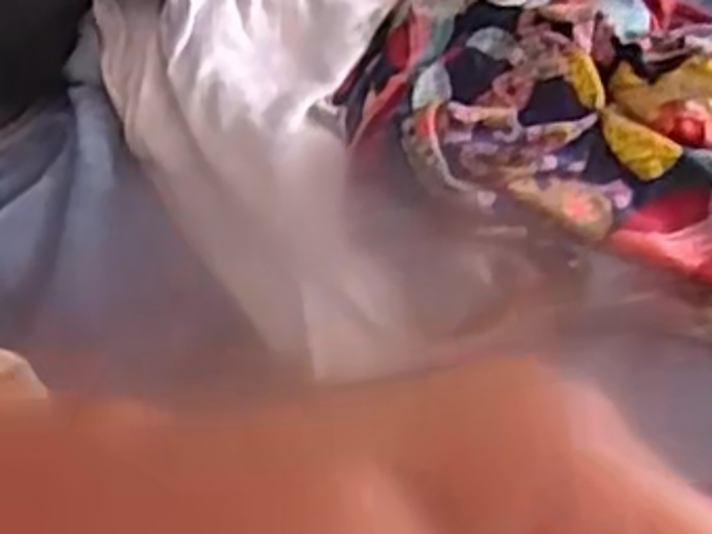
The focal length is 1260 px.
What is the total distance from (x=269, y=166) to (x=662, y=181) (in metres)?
0.150

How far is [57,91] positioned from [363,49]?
0.142 metres

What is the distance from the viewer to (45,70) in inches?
22.76

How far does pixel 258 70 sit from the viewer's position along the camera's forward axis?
532 mm

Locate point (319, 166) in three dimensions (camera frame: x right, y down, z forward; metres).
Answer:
(-0.015, -0.040, 0.503)

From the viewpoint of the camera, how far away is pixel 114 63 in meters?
0.546

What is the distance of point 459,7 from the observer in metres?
0.545

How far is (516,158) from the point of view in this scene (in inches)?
18.38

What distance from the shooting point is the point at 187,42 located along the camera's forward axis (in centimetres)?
53.6

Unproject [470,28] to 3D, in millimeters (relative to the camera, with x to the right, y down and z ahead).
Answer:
(46, -98, 525)

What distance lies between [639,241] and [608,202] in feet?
0.060

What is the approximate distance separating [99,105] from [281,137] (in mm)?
90

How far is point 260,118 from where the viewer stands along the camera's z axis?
1.669ft

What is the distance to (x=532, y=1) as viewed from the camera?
53.8 centimetres

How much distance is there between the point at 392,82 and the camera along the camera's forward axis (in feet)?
1.687

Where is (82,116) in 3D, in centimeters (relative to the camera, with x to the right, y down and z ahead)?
(-11.7, -6.5, 53.1)
